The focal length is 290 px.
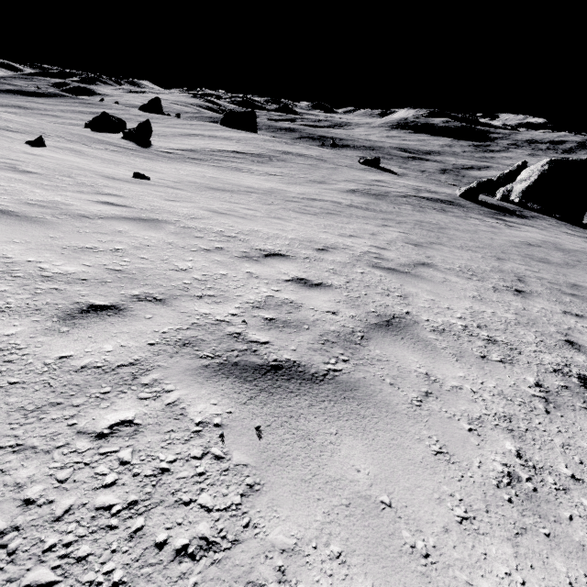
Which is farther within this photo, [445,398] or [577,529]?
[445,398]

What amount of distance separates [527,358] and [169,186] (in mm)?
10541

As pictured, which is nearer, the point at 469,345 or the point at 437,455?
the point at 437,455

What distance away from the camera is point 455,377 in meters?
2.64

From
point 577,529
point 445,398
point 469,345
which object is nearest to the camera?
point 577,529

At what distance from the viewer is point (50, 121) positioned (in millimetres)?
50938

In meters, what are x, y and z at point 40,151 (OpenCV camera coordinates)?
(-10.00, -5.61, 11.62)

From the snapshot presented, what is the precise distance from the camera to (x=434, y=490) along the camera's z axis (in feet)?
4.94

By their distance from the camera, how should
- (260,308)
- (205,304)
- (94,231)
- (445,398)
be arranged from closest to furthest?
(445,398)
(205,304)
(260,308)
(94,231)

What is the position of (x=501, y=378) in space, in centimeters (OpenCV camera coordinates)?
(201, 82, 284)

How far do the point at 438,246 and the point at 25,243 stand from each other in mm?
10307

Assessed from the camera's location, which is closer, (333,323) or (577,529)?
(577,529)

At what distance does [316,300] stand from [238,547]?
2.54 metres

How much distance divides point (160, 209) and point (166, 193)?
2.56 meters

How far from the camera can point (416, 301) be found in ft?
14.0

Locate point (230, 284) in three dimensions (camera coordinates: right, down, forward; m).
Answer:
(-0.69, -0.10, 3.23)

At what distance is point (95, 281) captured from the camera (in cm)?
254

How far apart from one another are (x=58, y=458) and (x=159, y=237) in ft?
11.4

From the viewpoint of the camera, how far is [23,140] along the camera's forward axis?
1362 cm

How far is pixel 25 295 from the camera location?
6.80 feet

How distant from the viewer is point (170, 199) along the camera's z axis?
24.0 feet

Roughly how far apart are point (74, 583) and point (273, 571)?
1.98 ft

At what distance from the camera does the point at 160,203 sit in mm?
6562
